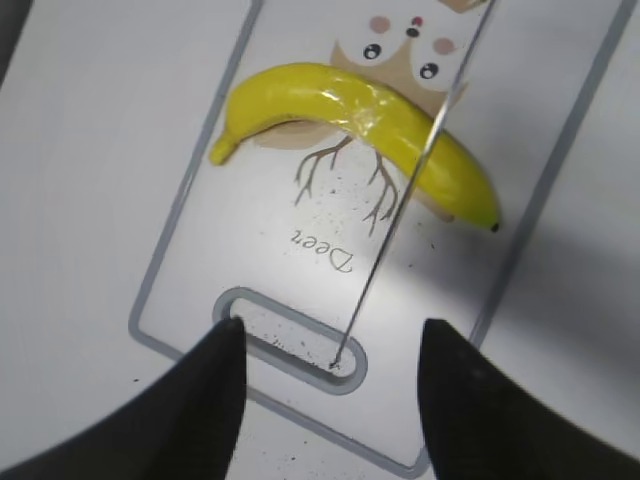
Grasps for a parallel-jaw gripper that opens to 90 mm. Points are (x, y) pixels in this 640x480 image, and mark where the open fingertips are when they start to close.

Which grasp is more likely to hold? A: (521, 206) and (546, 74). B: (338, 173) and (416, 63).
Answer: B

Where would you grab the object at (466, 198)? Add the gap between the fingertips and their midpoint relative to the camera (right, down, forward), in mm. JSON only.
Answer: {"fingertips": [[351, 162], [374, 65]], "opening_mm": 60, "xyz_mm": [25, -69, 305]}

